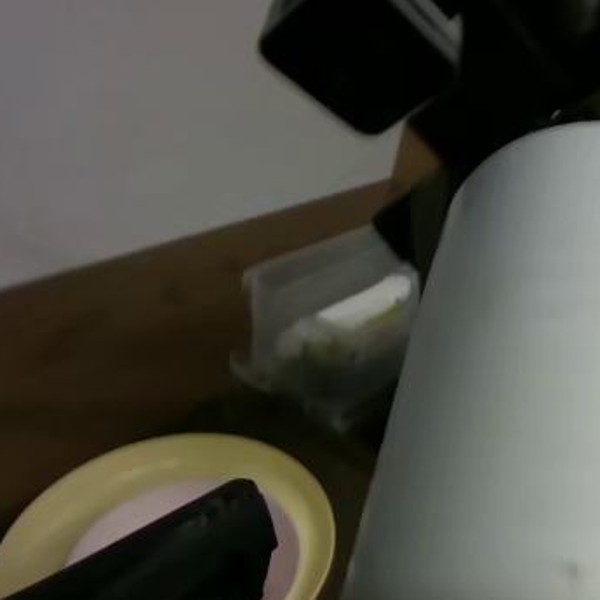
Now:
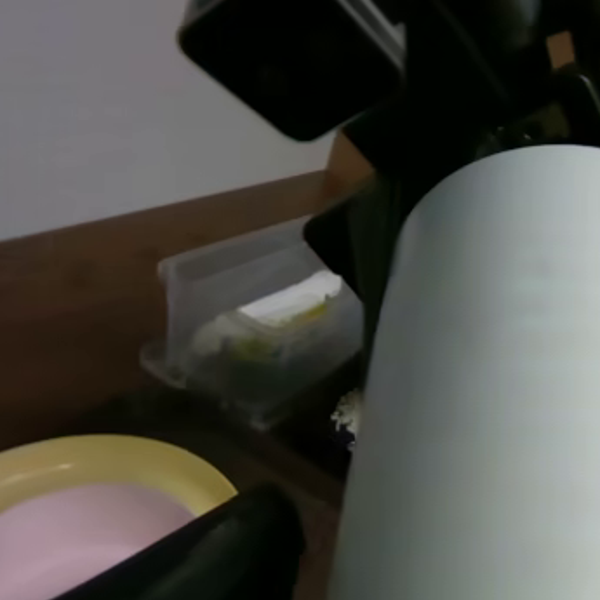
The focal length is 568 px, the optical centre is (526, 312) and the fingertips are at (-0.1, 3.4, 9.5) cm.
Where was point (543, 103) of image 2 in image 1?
[597, 86]
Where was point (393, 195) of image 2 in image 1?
[451, 182]
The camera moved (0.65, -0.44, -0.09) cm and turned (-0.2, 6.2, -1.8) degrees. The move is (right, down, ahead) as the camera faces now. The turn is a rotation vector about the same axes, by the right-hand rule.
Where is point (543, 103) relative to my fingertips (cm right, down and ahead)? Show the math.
In image 1: (597, 86)
Lens distortion: small
Corrected for the turn = (597, 86) rotated by (0.2, -6.2, 1.8) degrees = (542, 87)
Disparity in y = 87 - 103 = -16 px
Pixels from centre = 87 - 312 = -225 px
Depth = (focal length × move down - pixels from centre × move ahead) / disparity = (568 × (-0.44) - (-225) × (-0.09)) / (-16) = (-249.92 - 20.25) / (-16) = -270.17 / (-16) = 16.9 cm
Right of the camera = (x - centre x) × depth / focal length = (543 - 526) × 16.9 / 568 = 0.5 cm
Down from the camera = (y - centre y) × depth / focal length = (103 - 312) × 16.9 / 568 = -6.2 cm
Offset = (right, down, depth) - fingertips = (0.5, -6.2, 16.9) - (-0.1, 3.4, 9.5) = (0.6, -9.6, 7.4) cm
Between the fingers? no
